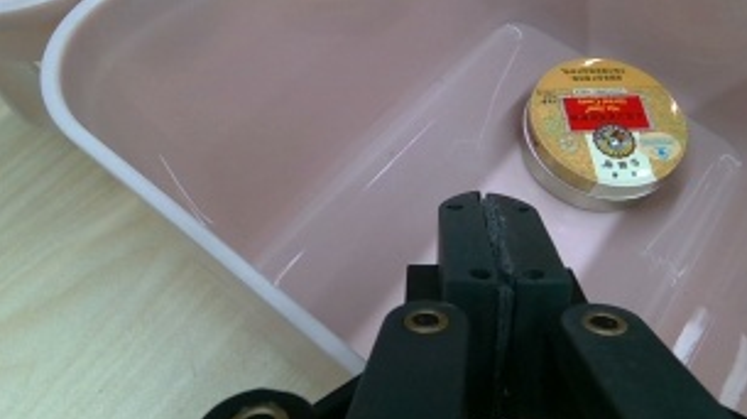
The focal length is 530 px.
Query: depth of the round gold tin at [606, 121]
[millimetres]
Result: 231 mm
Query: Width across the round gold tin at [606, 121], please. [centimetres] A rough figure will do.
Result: 7 cm
